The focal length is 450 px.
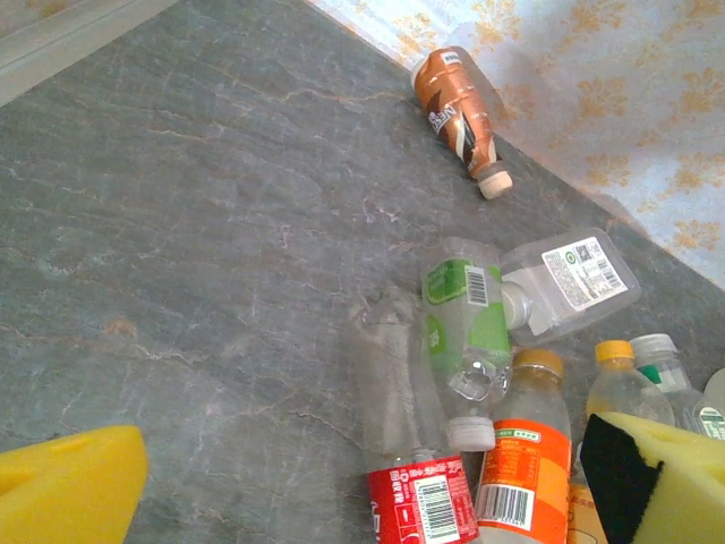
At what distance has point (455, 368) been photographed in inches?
12.33

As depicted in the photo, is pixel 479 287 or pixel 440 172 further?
pixel 440 172

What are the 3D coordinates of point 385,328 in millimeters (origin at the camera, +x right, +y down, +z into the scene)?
(20, 38, 309)

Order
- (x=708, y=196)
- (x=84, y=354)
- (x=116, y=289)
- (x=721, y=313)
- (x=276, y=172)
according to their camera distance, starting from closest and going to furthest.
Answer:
(x=84, y=354), (x=116, y=289), (x=276, y=172), (x=708, y=196), (x=721, y=313)

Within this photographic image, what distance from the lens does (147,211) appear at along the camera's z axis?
331mm

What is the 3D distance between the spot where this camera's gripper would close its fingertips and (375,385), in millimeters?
220

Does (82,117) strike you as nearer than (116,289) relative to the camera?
No

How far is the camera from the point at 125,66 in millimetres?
384

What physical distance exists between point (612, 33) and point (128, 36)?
46.4cm

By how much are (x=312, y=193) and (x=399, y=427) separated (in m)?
0.215

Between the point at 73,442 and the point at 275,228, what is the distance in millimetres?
292

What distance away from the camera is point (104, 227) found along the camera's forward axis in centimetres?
31.4

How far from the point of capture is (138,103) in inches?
14.64

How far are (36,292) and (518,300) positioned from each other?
349 millimetres

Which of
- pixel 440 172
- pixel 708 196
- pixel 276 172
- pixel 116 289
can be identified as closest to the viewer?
pixel 116 289

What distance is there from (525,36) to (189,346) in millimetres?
456

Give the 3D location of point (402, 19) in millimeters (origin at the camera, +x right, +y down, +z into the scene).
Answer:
(53, -292, 511)

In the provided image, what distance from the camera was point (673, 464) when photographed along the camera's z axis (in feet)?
0.221

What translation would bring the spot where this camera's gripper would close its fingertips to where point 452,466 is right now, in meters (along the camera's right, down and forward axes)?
(0.056, 0.081, 0.171)

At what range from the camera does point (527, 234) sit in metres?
0.485

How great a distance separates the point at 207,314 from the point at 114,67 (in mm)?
240

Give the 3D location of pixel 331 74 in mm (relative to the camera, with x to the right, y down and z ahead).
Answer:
(-28, -216, 483)

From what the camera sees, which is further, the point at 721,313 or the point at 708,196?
the point at 721,313

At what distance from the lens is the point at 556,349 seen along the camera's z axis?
16.71 inches

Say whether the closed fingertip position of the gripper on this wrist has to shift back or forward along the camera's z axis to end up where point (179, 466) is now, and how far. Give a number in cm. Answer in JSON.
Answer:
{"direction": "forward", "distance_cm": 17.2}

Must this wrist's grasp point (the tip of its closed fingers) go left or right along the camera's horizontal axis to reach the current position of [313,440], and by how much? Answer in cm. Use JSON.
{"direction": "left", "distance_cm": 3.1}

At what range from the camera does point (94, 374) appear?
0.270 m
